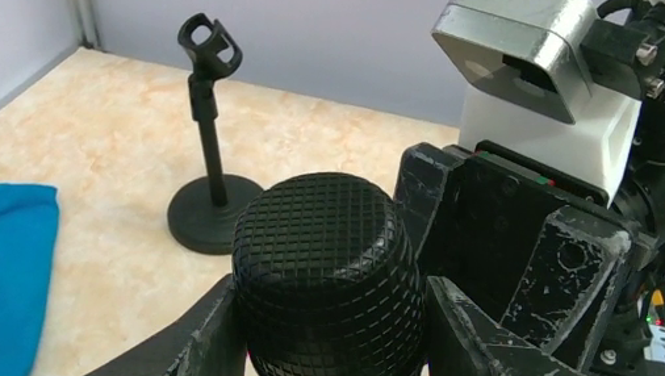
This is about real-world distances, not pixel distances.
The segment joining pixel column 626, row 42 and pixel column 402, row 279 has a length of 9 centimeters.
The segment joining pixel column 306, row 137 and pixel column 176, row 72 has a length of 24 centimeters.
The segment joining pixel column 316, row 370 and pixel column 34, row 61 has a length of 87 centimeters.
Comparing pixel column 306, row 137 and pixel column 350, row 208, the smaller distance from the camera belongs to pixel column 350, row 208.
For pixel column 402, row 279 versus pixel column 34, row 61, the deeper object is pixel column 34, row 61.
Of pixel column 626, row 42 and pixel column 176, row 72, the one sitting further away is pixel column 176, row 72.
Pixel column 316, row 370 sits 12 centimeters from the camera.
